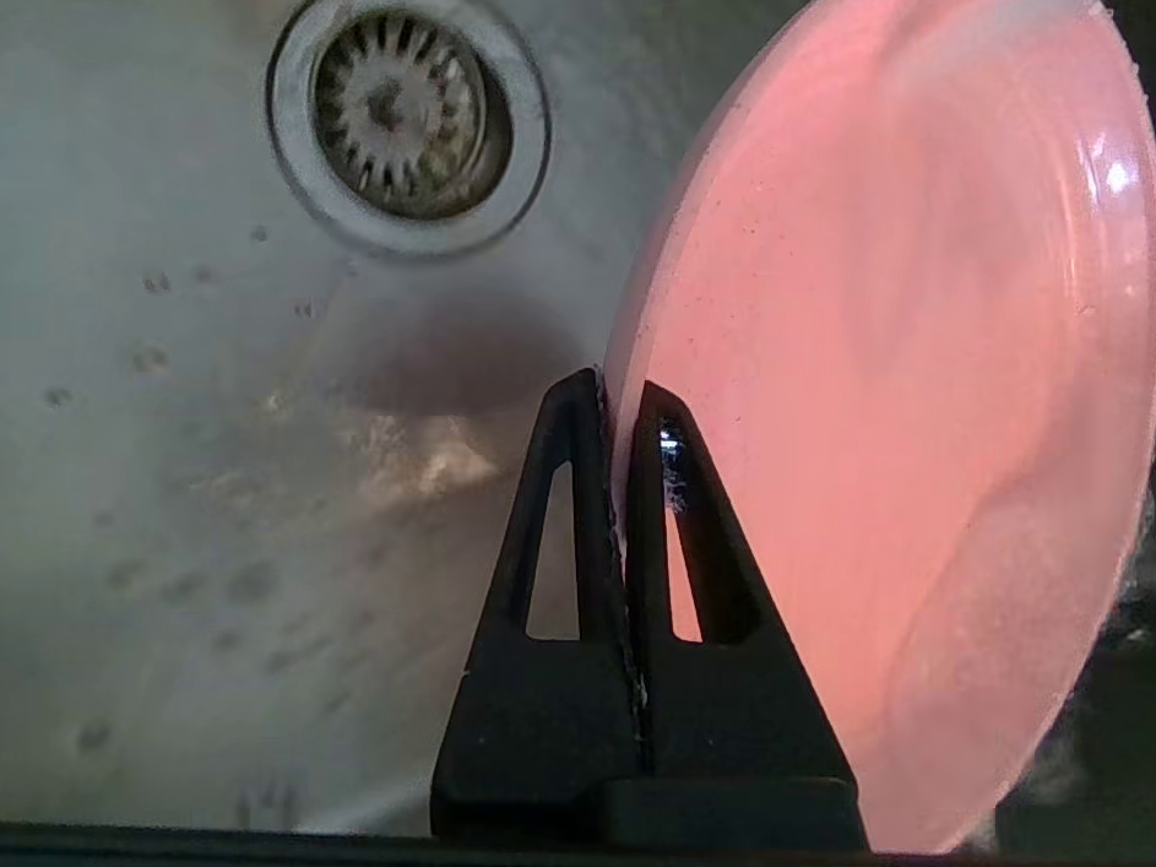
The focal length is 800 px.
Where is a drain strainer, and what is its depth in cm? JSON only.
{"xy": [402, 90], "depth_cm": 29.7}
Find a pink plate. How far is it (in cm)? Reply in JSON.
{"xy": [897, 301], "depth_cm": 17.7}
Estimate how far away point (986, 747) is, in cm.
19.4
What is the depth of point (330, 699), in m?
0.295
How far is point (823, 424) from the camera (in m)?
0.172
